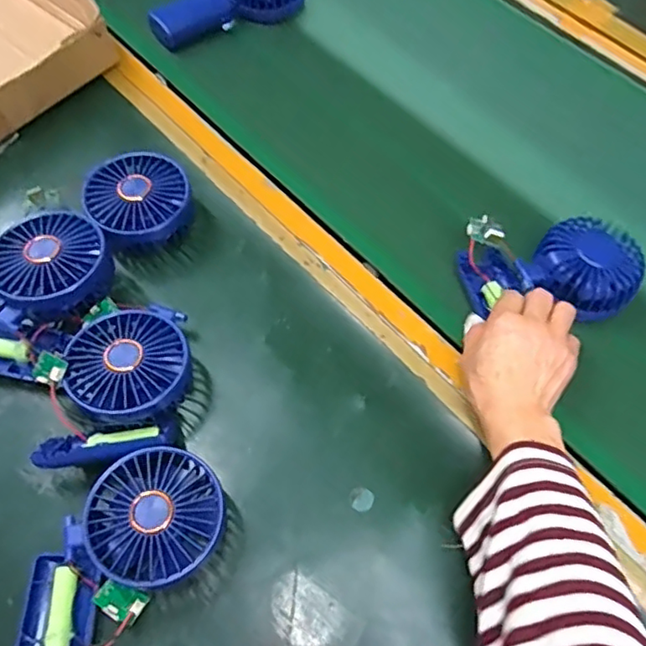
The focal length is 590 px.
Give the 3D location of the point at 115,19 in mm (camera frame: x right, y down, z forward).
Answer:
(-310, -450, 918)

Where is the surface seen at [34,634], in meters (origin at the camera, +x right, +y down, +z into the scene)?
(-0.180, 0.196, 0.363)

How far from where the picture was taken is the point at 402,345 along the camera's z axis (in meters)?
0.472

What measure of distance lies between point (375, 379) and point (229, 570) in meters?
0.174

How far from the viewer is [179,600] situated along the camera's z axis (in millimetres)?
381

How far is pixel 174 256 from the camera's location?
529 mm

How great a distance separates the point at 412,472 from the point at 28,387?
301 mm

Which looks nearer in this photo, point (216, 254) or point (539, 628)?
point (539, 628)

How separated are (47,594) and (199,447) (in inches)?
5.34

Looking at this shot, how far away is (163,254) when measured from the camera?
528 millimetres

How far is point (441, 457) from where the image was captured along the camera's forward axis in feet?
1.380

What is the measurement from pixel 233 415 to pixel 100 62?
1.308 ft

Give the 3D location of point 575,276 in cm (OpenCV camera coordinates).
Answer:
(20.3, -3.6, 47.4)

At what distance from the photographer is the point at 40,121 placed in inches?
23.97

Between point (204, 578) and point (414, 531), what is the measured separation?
0.145m

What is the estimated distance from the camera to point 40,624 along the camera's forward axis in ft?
1.196

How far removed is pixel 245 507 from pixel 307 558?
0.183 feet

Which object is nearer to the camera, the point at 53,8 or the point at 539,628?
the point at 539,628

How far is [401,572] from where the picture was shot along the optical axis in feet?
1.272

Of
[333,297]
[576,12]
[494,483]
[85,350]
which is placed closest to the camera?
[494,483]

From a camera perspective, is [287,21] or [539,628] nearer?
[539,628]

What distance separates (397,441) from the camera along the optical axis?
431mm

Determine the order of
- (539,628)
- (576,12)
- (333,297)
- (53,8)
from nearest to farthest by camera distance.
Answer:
(539,628) < (333,297) < (53,8) < (576,12)
